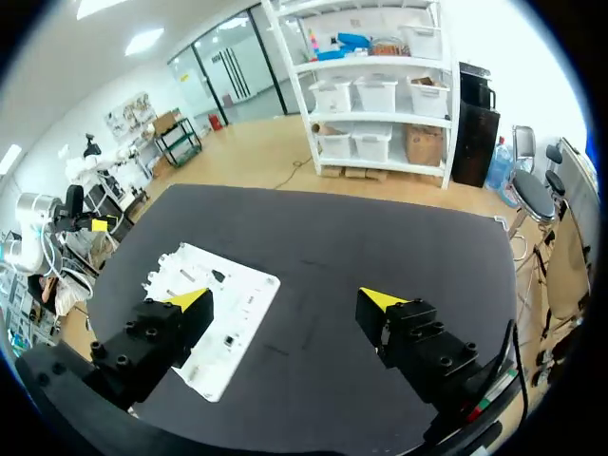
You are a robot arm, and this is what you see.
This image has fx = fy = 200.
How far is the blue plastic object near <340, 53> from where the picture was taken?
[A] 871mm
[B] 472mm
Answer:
A
